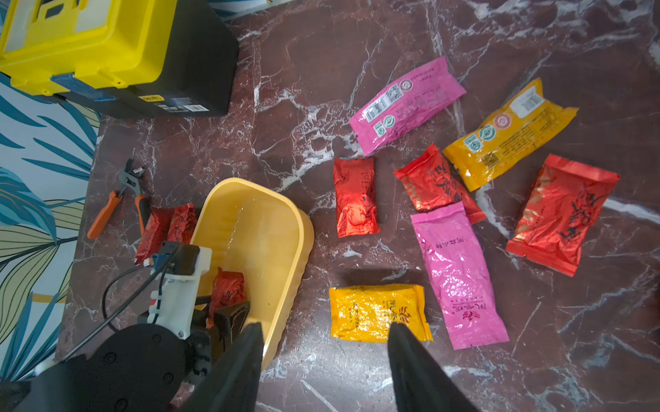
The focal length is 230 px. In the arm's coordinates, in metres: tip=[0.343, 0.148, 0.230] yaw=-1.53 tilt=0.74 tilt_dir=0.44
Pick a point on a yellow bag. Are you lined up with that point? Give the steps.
Yellow bag: at (530, 121)
Where the gripper would land if it went straight down: (381, 281)
Error right in the picture: about 0.158 m
Error up in the picture: about 0.156 m
Picture right, in the arm's axes = (cos(yaw), sin(yaw)) = (cos(-1.53), sin(-1.53)) = (0.041, -0.999)
Picture up, in the arm's axes = (-sin(yaw), cos(yaw)) = (0.999, 0.041)
Move = error right * picture right + error up * picture up = 0.158 * (0.041, -0.999) + 0.156 * (0.999, 0.041) = (0.162, -0.151) m
Target = tip + move = (0.343, 0.148) + (0.162, -0.151) = (0.505, -0.003) m
Distance to move = sqrt(0.162^2 + (-0.151)^2) = 0.221 m
Lined up (within 0.02 m)? 0.221 >= 0.02, so no
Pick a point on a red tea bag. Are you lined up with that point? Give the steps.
Red tea bag: at (434, 189)
Where the gripper would land if it went straight down: (381, 281)
Error right in the picture: about 0.065 m
Error up in the picture: about 0.097 m
Picture right, in the arm's axes = (cos(yaw), sin(yaw)) = (cos(-1.53), sin(-1.53)) = (0.041, -0.999)
Picture up, in the arm's axes = (-sin(yaw), cos(yaw)) = (0.999, 0.041)
Move = error right * picture right + error up * picture up = 0.065 * (0.041, -0.999) + 0.097 * (0.999, 0.041) = (0.100, -0.061) m
Target = tip + move = (0.343, 0.148) + (0.100, -0.061) = (0.443, 0.087) m
Distance to move = sqrt(0.100^2 + (-0.061)^2) = 0.117 m
Lined up (within 0.02 m)? 0.117 >= 0.02, so no
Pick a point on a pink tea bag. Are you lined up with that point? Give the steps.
Pink tea bag: at (454, 262)
Where the gripper would land if it went straight down: (381, 281)
Error right in the picture: about 0.078 m
Error up in the picture: about 0.024 m
Picture right, in the arm's axes = (cos(yaw), sin(yaw)) = (cos(-1.53), sin(-1.53)) = (0.041, -0.999)
Picture up, in the arm's axes = (-sin(yaw), cos(yaw)) = (0.999, 0.041)
Move = error right * picture right + error up * picture up = 0.078 * (0.041, -0.999) + 0.024 * (0.999, 0.041) = (0.027, -0.077) m
Target = tip + move = (0.343, 0.148) + (0.027, -0.077) = (0.370, 0.071) m
Distance to move = sqrt(0.027^2 + (-0.077)^2) = 0.082 m
Lined up (within 0.02 m)? 0.082 >= 0.02, so no
